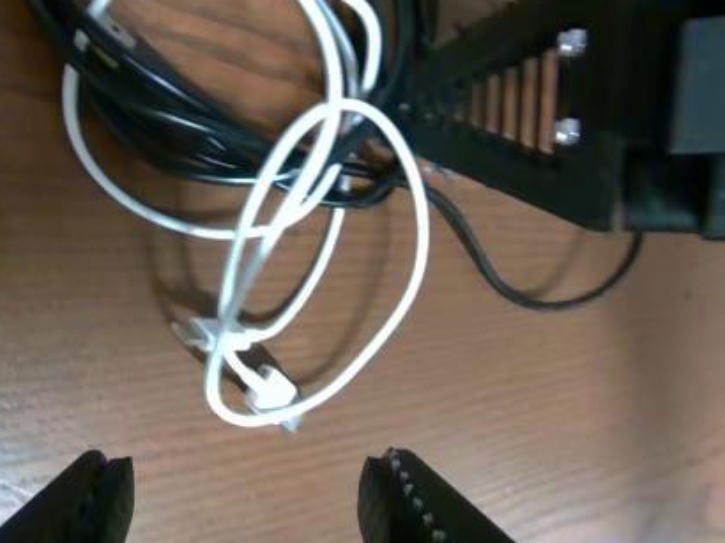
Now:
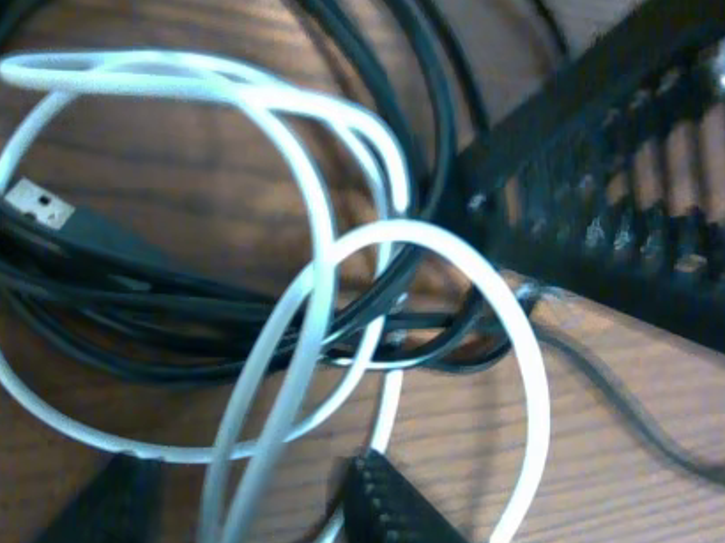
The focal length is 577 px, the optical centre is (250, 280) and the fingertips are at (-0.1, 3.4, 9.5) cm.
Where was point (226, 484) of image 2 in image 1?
[243, 254]
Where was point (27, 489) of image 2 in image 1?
[104, 243]
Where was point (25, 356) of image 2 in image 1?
[97, 150]
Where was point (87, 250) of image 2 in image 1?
[147, 71]
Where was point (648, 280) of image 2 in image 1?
[498, 162]
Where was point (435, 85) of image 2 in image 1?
[399, 4]
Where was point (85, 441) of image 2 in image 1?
[141, 214]
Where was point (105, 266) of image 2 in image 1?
[158, 86]
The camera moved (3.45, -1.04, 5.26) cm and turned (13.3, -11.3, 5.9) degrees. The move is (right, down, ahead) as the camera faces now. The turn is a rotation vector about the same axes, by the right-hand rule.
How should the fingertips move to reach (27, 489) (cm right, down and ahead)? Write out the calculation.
Match in image 1: (104, 243)
Lens distortion: small
With the camera's turn undone = (104, 243) rotated by (-13.3, 11.3, -5.9) degrees = (224, 386)
Parallax in x = 224 - 27 = 197 px
Pixels from centre = 224 - 250 = -26 px
Depth = (focal length × move right - pixels from centre × move ahead) / parallax = (577 × 3.45 - (-26) × 5.26) / 197 = (1990.65 - (-136.76)) / 197 = 2127.41 / 197 = 10.8 cm
Right of the camera = (x - centre x) × depth / focal length = (27 - 250) × 10.8 / 577 = -4.2 cm
Down from the camera = (y - centre y) × depth / focal length = (489 - 280) × 10.8 / 577 = 3.9 cm
Offset = (right, down, depth) - fingertips = (-4.2, 3.9, 10.8) - (-0.1, 3.4, 9.5) = (-4.1, 0.5, 1.3) cm
Between the fingers? maybe
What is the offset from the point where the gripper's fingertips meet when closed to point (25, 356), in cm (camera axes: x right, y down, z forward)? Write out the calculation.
Match in image 1: (97, 150)
Lens distortion: small
With the camera's turn undone = (97, 150) rotated by (-13.3, 11.3, -5.9) degrees = (211, 298)
Parallax in x = 211 - 25 = 186 px
Pixels from centre = 211 - 250 = -39 px
Depth = (focal length × move right - pixels from centre × move ahead) / parallax = (577 × 3.45 - (-39) × 5.26) / 186 = (1990.65 - (-205.14)) / 186 = 2195.79 / 186 = 11.8 cm
Right of the camera = (x - centre x) × depth / focal length = (25 - 250) × 11.8 / 577 = -4.6 cm
Down from the camera = (y - centre y) × depth / focal length = (356 - 280) × 11.8 / 577 = 1.6 cm
Offset = (right, down, depth) - fingertips = (-4.6, 1.6, 11.8) - (-0.1, 3.4, 9.5) = (-4.5, -1.8, 2.3) cm
Between the fingers? no
